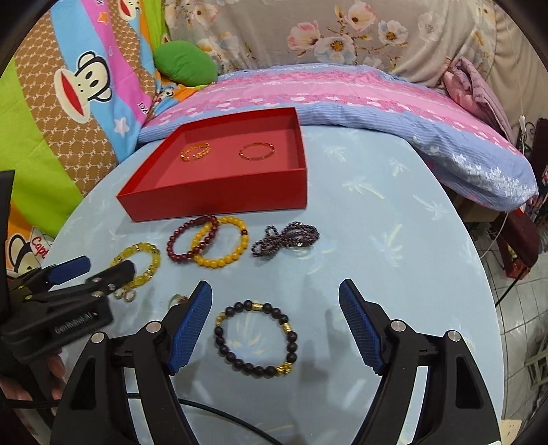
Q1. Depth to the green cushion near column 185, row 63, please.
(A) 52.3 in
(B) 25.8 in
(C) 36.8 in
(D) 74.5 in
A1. B

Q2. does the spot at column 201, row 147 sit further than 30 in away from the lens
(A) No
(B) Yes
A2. A

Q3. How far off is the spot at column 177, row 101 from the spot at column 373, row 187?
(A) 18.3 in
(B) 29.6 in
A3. B

